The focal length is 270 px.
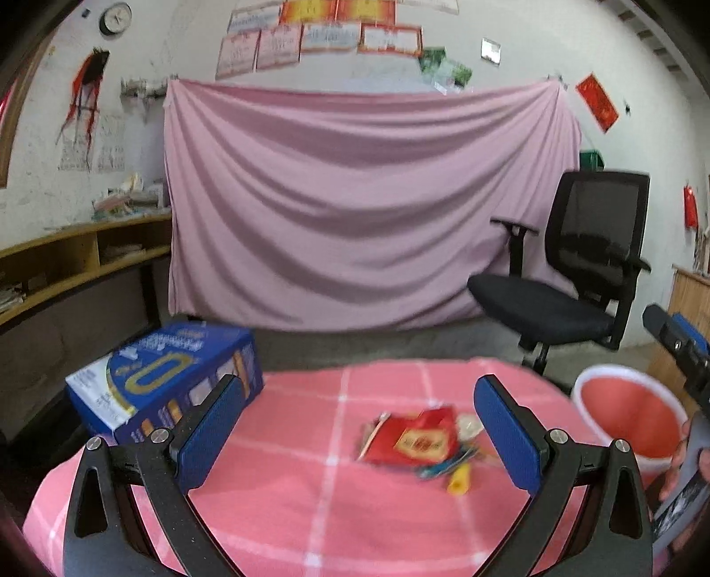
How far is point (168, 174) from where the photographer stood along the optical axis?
806 mm

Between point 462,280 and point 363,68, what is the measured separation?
0.982 meters

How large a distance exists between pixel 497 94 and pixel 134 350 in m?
1.403

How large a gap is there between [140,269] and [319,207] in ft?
3.129

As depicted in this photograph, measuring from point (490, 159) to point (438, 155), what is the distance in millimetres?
223

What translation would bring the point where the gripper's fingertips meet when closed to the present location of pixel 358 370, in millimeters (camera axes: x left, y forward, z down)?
(-3, 221, 59)

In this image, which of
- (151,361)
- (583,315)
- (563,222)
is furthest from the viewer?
(563,222)

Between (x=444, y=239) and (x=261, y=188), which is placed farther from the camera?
(x=444, y=239)

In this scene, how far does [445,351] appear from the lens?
47.32 inches

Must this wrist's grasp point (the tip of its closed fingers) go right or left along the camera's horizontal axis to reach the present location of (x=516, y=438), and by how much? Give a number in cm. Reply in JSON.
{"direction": "right", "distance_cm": 5.0}

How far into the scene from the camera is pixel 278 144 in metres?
0.878

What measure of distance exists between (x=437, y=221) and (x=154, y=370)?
1.003 meters

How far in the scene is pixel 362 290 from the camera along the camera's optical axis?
1031mm

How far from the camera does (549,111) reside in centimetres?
79.5

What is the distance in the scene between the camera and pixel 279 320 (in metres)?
1.042

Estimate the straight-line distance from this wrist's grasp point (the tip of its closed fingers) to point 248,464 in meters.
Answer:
0.145

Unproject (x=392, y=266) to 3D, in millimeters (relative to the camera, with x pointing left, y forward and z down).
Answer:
(-137, 1018, -128)

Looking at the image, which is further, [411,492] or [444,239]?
[444,239]

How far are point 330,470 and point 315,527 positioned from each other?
0.059m

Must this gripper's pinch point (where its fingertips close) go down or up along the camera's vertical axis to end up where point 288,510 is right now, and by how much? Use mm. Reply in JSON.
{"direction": "down", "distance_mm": 114}

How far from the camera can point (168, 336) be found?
251 mm

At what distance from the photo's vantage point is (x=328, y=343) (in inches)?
47.18

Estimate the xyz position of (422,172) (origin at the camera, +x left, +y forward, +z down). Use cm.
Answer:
(-25.1, 92.8, -48.0)

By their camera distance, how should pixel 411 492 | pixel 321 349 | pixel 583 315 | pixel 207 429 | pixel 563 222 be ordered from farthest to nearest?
1. pixel 321 349
2. pixel 563 222
3. pixel 583 315
4. pixel 411 492
5. pixel 207 429

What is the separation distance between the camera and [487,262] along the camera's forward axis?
3.253 feet

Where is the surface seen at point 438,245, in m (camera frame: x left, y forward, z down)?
(-0.317, 1.008, -0.212)
